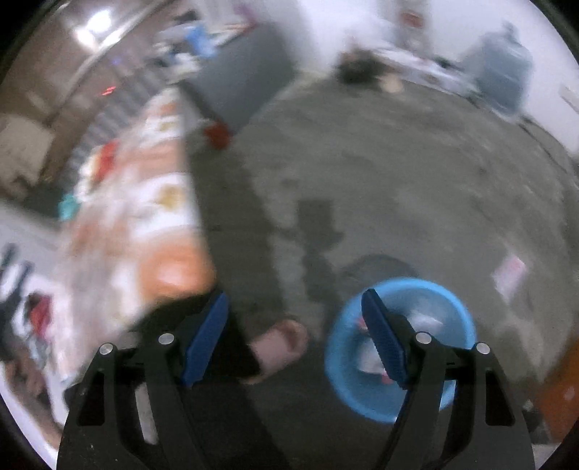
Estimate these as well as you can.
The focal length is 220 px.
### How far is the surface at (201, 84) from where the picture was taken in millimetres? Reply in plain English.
In camera coordinates, the surface at (201, 84) has a depth of 654mm.

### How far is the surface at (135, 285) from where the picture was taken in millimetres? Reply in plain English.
In camera coordinates, the surface at (135, 285) has a depth of 174mm.

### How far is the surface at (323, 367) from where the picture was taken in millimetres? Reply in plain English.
In camera coordinates, the surface at (323, 367) has a depth of 474mm.

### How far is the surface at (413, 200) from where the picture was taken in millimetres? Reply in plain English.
In camera coordinates, the surface at (413, 200) has a depth of 553mm.

